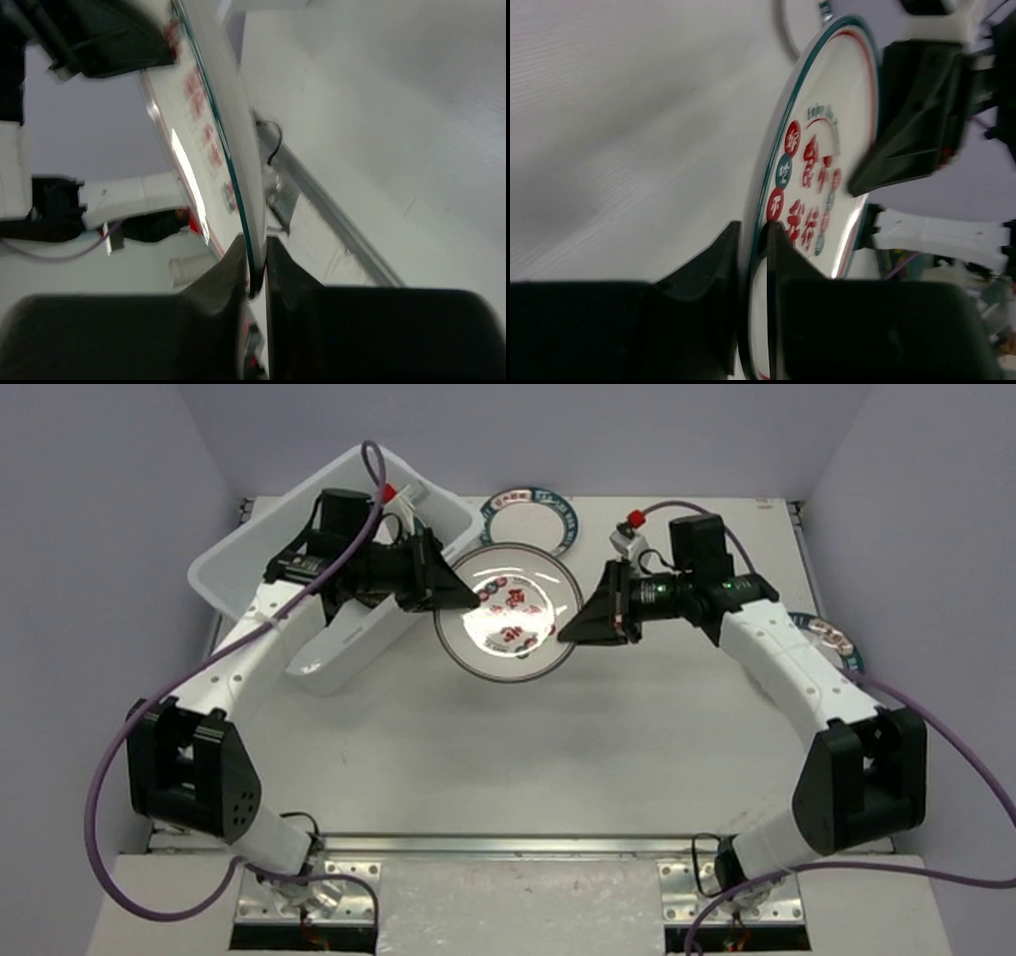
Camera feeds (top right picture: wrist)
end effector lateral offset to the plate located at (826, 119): Right: 43 millimetres.
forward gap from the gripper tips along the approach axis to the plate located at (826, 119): 71 millimetres.
